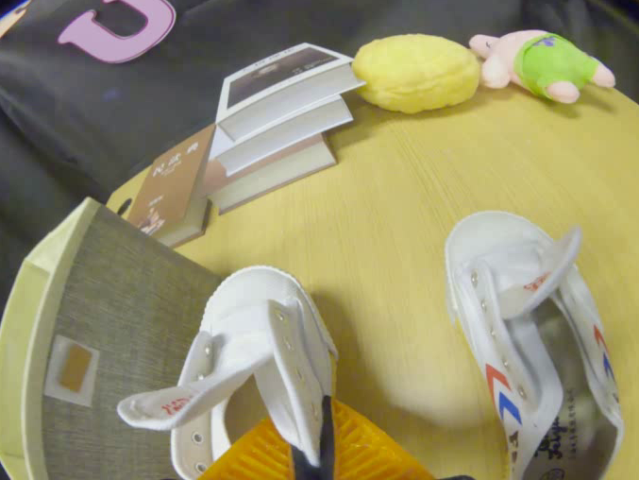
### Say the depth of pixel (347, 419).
About 109 millimeters.

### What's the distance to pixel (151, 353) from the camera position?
About 170 millimeters.

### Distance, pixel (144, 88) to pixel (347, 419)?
About 904 millimeters.

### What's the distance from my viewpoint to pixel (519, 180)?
About 245 millimeters.

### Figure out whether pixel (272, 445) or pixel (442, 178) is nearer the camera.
Pixel (272, 445).

